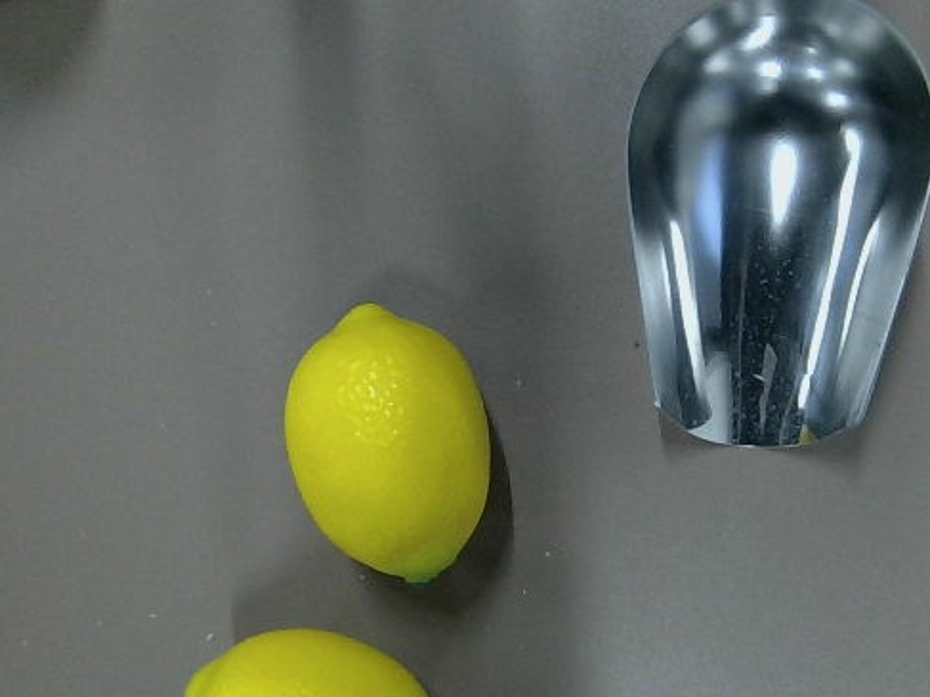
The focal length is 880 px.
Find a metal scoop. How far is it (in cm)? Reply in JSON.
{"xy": [782, 142], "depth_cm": 27.8}
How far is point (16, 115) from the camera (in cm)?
35.1
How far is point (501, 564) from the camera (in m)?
0.329
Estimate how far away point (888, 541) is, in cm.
31.4
